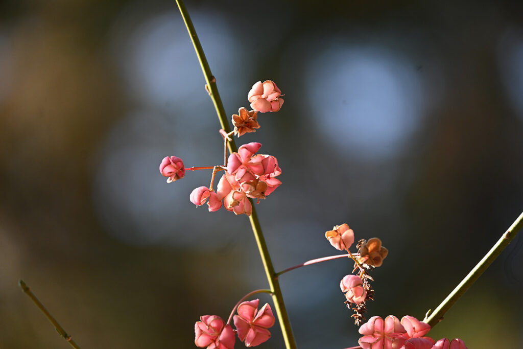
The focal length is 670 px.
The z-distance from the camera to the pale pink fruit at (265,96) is 21.5 cm.
